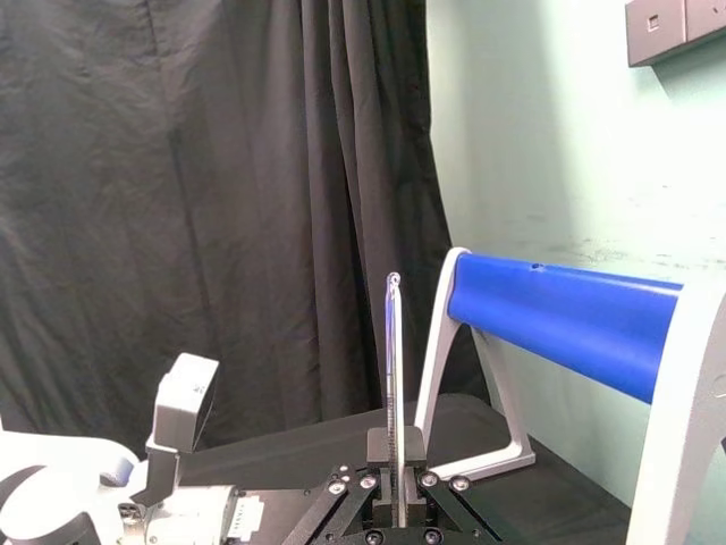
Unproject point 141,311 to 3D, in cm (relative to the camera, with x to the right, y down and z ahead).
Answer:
(-61.8, 8.8, 121.4)

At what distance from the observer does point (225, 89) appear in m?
1.113

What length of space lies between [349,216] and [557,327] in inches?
29.42

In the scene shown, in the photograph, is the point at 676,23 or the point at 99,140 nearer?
the point at 676,23

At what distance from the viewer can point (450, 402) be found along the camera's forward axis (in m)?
0.732

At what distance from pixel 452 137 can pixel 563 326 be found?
102.4 centimetres

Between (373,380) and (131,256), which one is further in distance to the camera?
(131,256)

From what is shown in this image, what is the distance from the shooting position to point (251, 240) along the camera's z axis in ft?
3.796

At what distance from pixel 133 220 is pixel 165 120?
10.80 inches

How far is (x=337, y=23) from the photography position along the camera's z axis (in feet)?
2.991

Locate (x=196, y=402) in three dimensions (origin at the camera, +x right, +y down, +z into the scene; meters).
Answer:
(-0.092, 0.066, 0.239)

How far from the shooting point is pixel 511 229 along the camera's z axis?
3.426ft

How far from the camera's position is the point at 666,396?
23.0 cm

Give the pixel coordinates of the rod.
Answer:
[394, 363]

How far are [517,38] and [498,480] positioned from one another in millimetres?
840

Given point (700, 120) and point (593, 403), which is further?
point (593, 403)

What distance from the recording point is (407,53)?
0.948 metres

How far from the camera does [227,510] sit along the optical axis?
312mm
